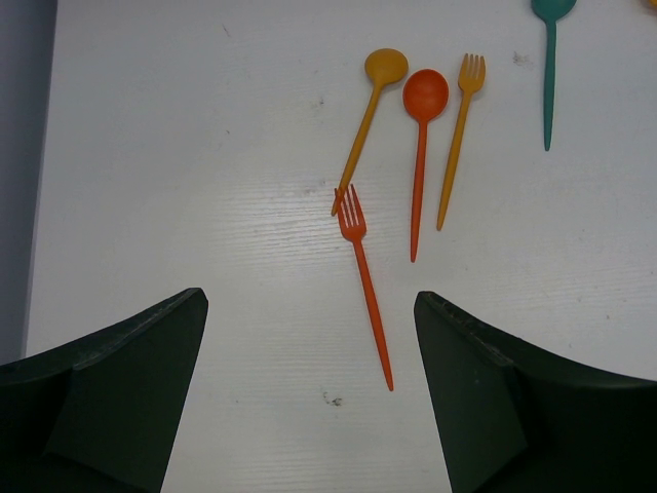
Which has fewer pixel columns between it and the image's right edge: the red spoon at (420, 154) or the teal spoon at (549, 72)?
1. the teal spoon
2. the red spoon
1. the teal spoon

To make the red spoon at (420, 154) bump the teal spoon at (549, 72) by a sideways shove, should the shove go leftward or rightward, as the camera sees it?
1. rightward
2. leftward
1. rightward

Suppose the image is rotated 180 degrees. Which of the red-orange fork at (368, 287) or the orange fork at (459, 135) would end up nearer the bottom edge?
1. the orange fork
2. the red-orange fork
1. the orange fork

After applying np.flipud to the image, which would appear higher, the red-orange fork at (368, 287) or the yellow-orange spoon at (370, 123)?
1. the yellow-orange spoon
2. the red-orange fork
2. the red-orange fork

